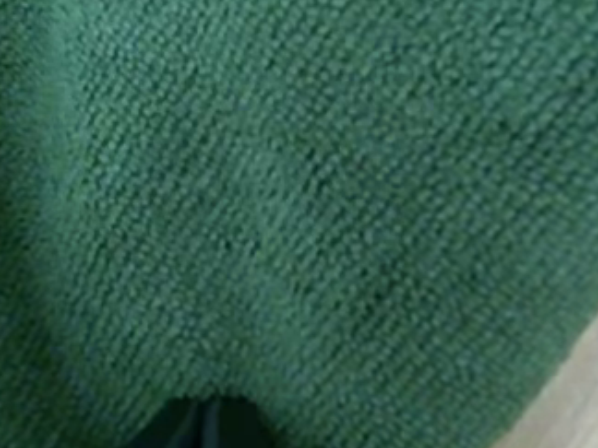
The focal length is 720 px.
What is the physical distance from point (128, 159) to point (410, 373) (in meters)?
0.052

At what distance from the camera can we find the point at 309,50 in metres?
0.101

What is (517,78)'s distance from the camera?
9.3cm

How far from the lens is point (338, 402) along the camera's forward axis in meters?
0.101

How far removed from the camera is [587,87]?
9.1 centimetres

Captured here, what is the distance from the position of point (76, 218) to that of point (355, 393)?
0.163ft

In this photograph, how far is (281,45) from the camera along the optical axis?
102mm

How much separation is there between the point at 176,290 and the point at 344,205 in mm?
29

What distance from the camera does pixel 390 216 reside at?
0.099 m

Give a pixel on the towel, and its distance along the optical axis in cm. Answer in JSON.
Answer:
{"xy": [250, 100], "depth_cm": 10.5}

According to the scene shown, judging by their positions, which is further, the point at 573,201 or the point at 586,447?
the point at 586,447

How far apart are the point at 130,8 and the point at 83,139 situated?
2.2 cm

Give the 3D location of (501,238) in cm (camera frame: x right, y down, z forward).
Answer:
(2.7, 0.2, 9.7)

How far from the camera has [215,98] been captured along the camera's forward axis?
0.348ft

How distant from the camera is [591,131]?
0.303 ft

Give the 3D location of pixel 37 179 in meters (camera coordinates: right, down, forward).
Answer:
(-0.041, -0.007, 0.112)
